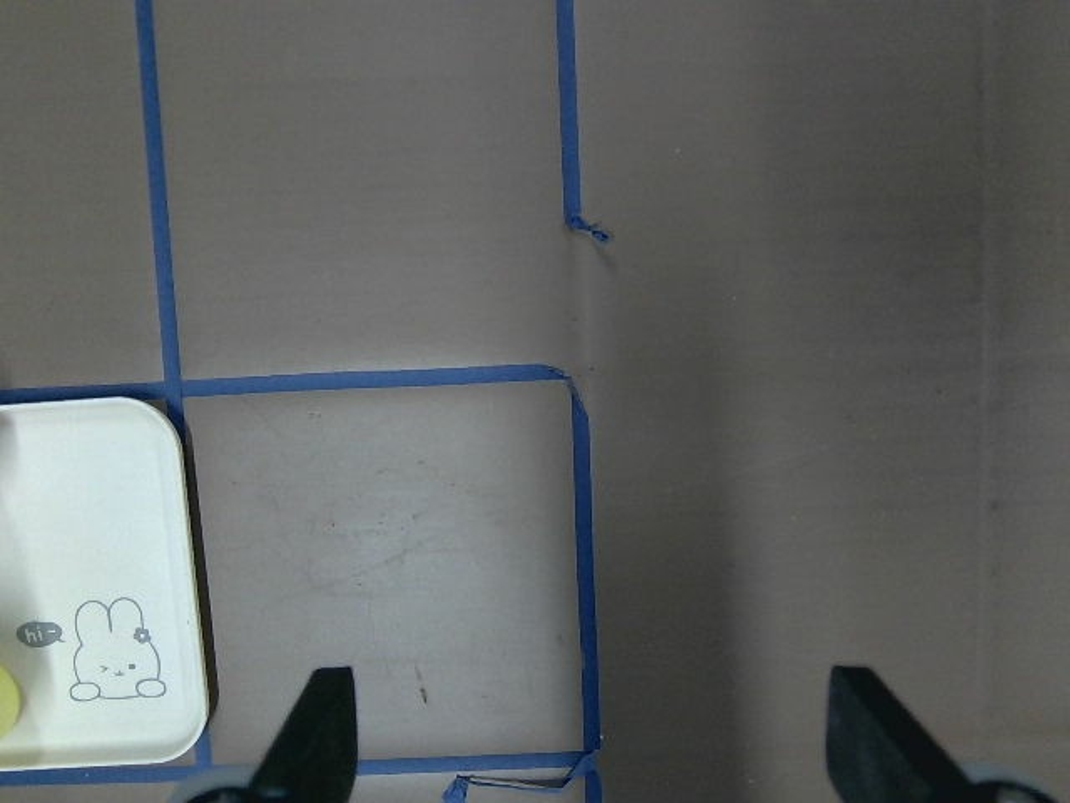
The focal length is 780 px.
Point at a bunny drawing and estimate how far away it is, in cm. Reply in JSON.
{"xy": [117, 659], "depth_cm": 47.1}
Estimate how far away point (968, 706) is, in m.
0.474
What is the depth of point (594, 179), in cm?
44.7
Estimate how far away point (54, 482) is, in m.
0.462
